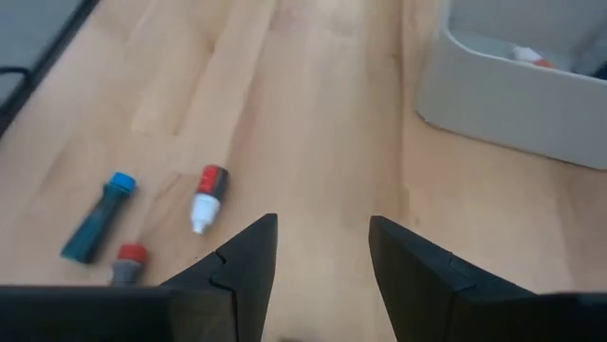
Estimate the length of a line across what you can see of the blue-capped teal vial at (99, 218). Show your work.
Actual size ≈ 1.6 cm
Edges: (90, 212), (110, 225)
Apparent size = sqrt((110 - 90)^2 + (225 - 212)^2) = 24 px
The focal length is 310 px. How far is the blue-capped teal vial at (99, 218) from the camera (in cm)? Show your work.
Distance = focal length * actual size / apparent size = 310 * 1.6 / 24 = 20.7 cm
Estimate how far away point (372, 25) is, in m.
0.320
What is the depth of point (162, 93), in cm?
28.0
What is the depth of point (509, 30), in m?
0.291
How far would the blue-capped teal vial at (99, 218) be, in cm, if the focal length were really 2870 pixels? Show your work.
Distance = focal length * actual size / apparent size = 2870 * 1.6 / 24 = 191.3 cm
